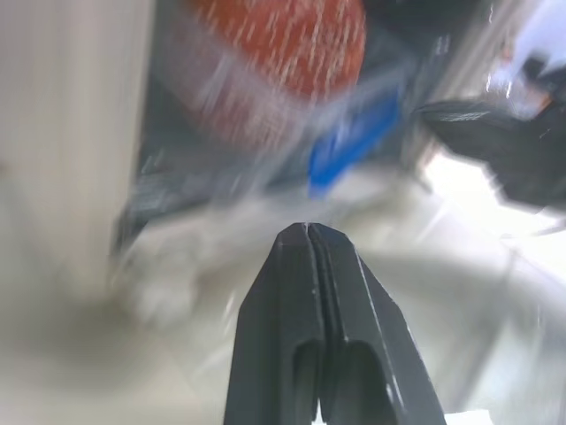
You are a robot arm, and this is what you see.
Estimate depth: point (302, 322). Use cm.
6.2
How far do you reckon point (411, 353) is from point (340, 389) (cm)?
1.4
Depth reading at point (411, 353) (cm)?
6.0
